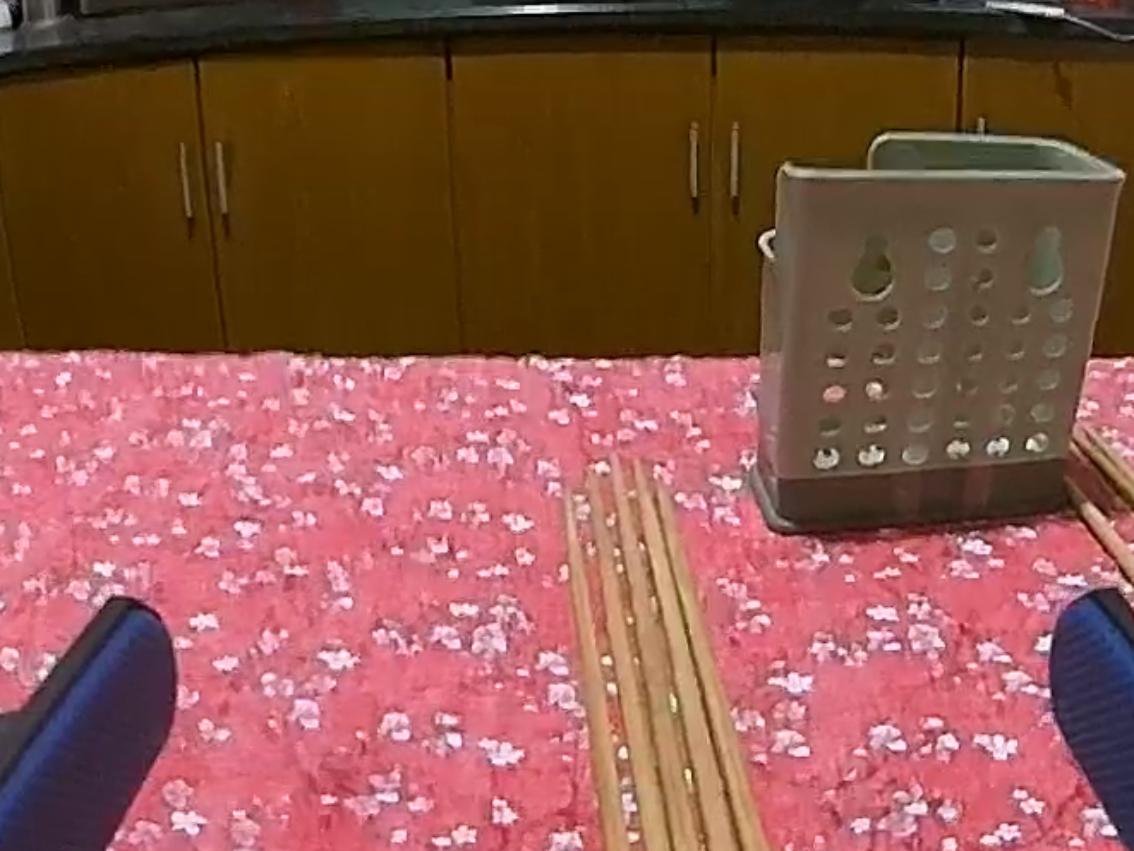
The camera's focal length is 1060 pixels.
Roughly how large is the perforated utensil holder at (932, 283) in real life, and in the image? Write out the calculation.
Actual size ≈ 15.7 cm
Edges: (930, 522), (944, 135)
Size in the image = √((944 − 930)² + (522 − 135)²) = 387 px
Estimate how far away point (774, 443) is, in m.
0.402
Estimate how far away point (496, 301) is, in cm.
158.4
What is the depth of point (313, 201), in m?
1.516
